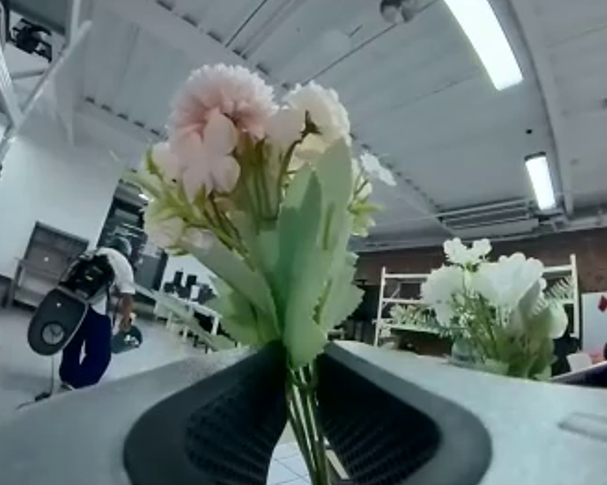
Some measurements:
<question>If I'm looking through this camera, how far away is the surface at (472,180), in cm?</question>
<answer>316.9 cm.</answer>
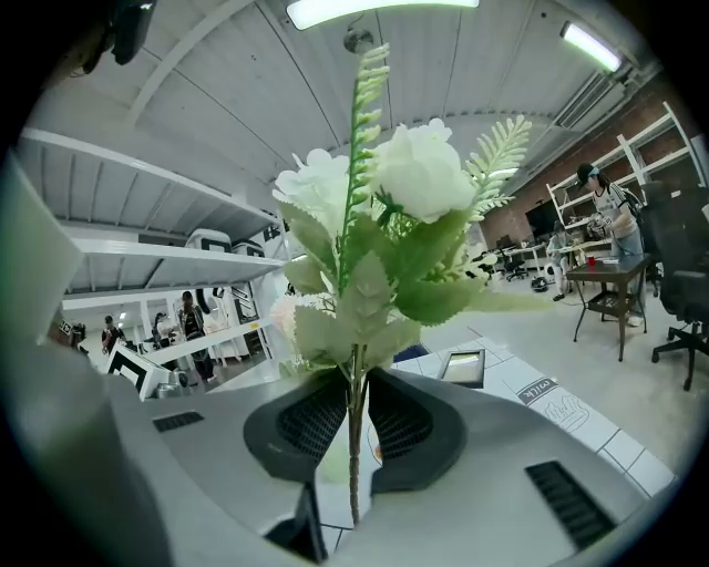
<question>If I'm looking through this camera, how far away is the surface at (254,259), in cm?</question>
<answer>103.8 cm.</answer>
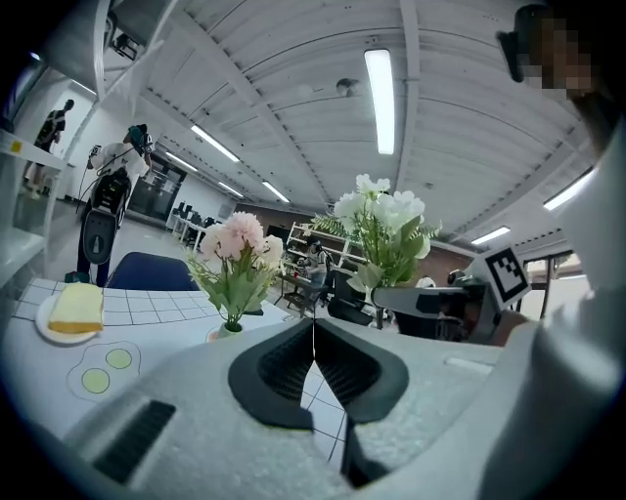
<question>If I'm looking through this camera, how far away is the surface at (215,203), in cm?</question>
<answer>440.5 cm.</answer>
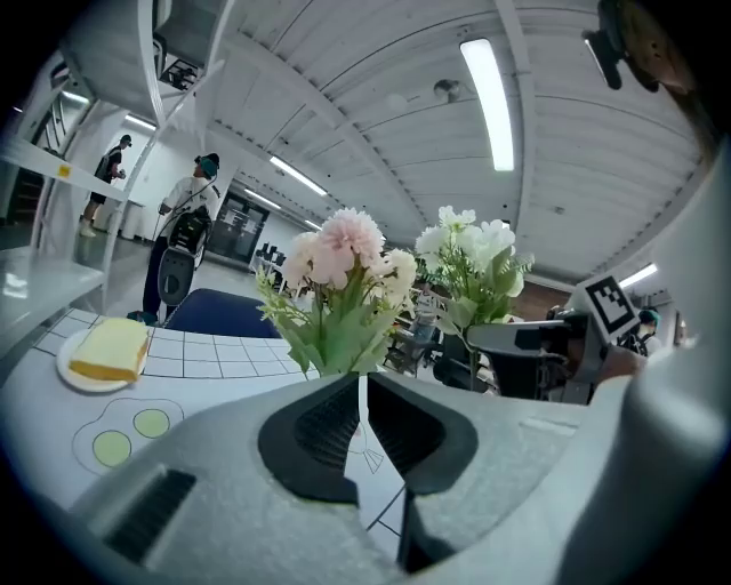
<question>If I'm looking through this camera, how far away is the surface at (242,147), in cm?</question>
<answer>229.0 cm.</answer>
